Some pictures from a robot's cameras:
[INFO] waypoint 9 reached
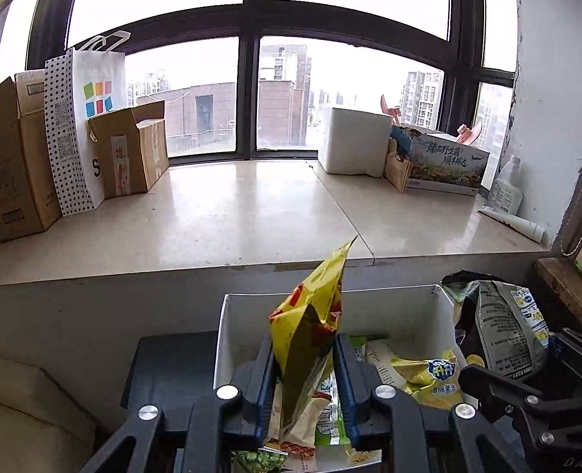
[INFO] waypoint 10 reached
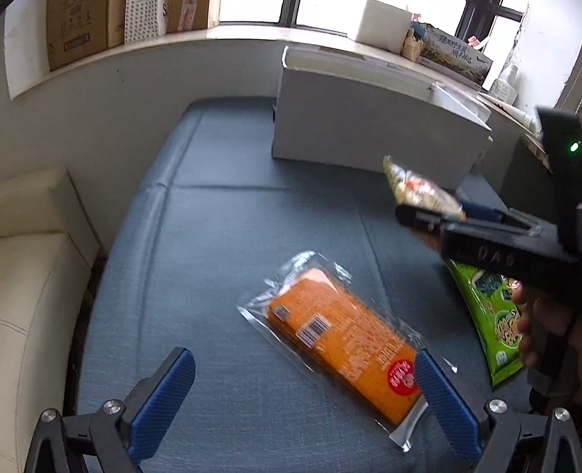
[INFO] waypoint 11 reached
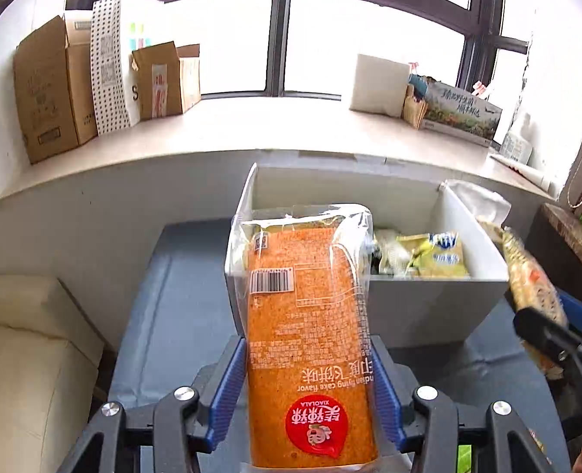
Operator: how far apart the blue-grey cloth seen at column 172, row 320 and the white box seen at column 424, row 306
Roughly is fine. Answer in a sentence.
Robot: Measured point to point, the blue-grey cloth seen at column 172, row 320 and the white box seen at column 424, row 306 are 286 mm apart.
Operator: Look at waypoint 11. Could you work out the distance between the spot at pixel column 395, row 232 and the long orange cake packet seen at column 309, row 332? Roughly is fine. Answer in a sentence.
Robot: The actual distance between the spot at pixel column 395, row 232 and the long orange cake packet seen at column 309, row 332 is close to 327 mm.
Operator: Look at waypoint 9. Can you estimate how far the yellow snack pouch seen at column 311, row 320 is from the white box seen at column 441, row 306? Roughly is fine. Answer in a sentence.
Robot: Taking depth into account, the white box seen at column 441, row 306 and the yellow snack pouch seen at column 311, row 320 are 307 mm apart.
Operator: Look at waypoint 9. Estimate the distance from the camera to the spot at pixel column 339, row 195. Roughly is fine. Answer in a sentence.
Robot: The distance between the lens and the spot at pixel column 339, row 195 is 565 mm.
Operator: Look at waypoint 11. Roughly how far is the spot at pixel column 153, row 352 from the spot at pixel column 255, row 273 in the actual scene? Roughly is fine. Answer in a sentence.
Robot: Taking depth into account, the spot at pixel column 153, row 352 and the spot at pixel column 255, row 273 are 214 mm apart.
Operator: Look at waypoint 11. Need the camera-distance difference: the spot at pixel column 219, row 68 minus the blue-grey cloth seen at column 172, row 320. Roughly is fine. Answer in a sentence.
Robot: Compared with the blue-grey cloth seen at column 172, row 320, the spot at pixel column 219, row 68 is farther from the lens by 470 mm.
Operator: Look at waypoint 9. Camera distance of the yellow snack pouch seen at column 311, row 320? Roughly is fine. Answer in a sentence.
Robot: Measured from the camera, the yellow snack pouch seen at column 311, row 320 is 90 mm away.
